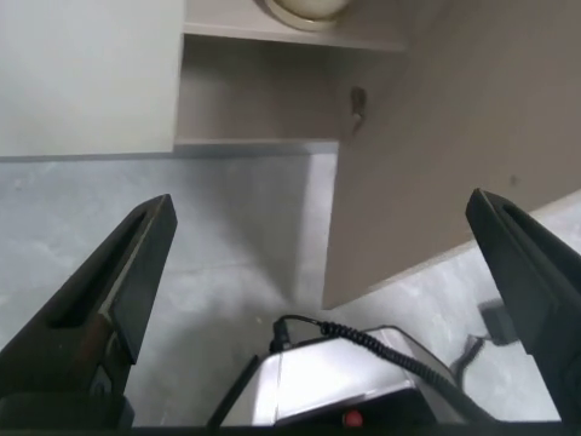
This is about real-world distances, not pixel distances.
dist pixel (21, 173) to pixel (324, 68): 0.683 metres
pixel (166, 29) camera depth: 0.506 metres
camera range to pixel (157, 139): 0.728 metres
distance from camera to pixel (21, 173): 0.765 metres
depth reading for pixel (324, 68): 0.916 metres
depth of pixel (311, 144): 0.945 metres
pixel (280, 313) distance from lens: 0.836 metres
